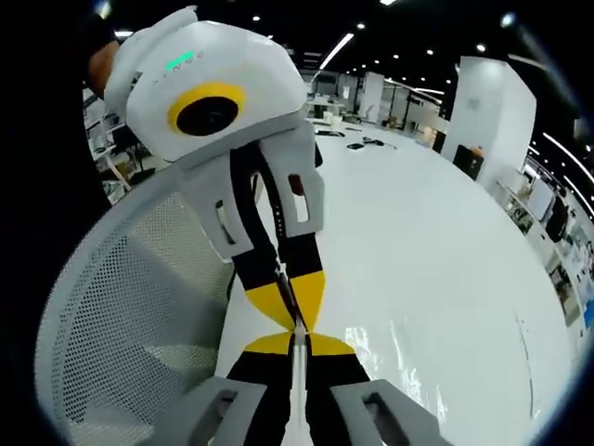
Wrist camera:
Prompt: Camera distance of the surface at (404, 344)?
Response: 0.199 meters

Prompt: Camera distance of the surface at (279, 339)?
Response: 0.095 meters

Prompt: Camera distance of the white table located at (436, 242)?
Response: 0.353 meters

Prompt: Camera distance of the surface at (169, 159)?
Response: 0.074 meters

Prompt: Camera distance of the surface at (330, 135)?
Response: 0.899 meters

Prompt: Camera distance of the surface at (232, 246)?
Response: 0.116 meters

